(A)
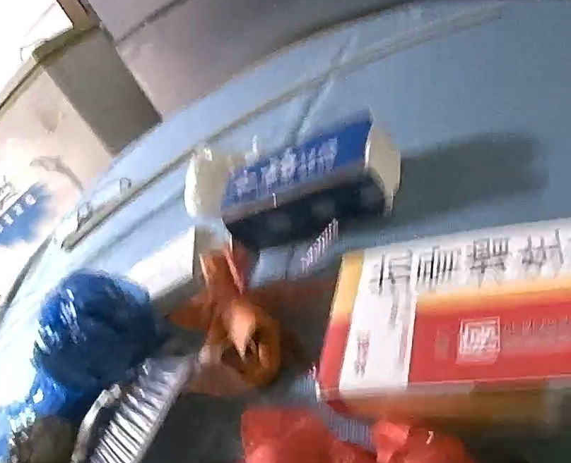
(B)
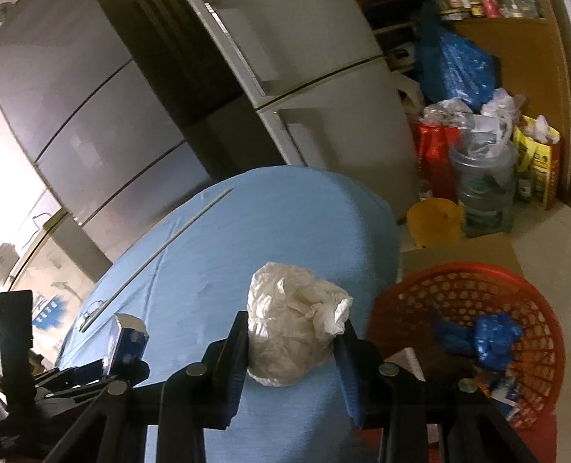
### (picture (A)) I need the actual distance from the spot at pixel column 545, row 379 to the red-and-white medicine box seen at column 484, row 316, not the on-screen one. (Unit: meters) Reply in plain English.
The Euclidean distance from the spot at pixel column 545, row 379 to the red-and-white medicine box seen at column 484, row 316 measures 0.022 m.

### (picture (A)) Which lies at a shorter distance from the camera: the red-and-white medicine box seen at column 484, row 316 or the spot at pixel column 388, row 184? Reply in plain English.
Depth-wise, of the red-and-white medicine box seen at column 484, row 316 and the spot at pixel column 388, row 184, the nearer is the red-and-white medicine box seen at column 484, row 316.

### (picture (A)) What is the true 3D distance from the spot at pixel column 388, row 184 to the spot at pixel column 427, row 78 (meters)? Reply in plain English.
The Euclidean distance from the spot at pixel column 388, row 184 to the spot at pixel column 427, row 78 measures 0.166 m.

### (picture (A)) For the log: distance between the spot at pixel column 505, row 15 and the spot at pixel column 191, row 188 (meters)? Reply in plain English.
distance from the spot at pixel column 505, row 15 to the spot at pixel column 191, row 188 is roughly 0.375 m

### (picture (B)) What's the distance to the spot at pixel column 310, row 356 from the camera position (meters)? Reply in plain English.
The camera sees the spot at pixel column 310, row 356 at a depth of 0.098 m.

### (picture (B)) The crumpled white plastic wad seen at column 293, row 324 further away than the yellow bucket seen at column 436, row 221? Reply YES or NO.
NO

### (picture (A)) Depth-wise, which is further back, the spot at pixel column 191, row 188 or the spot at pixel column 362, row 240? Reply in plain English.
Of the spot at pixel column 191, row 188 and the spot at pixel column 362, row 240, the more distant from the viewpoint is the spot at pixel column 191, row 188.

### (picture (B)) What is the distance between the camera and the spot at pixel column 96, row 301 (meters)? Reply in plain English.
As far as I can tell, the spot at pixel column 96, row 301 is 0.594 m from the camera.

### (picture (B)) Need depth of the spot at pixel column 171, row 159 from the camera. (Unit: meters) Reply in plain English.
The camera sees the spot at pixel column 171, row 159 at a depth of 0.820 m.

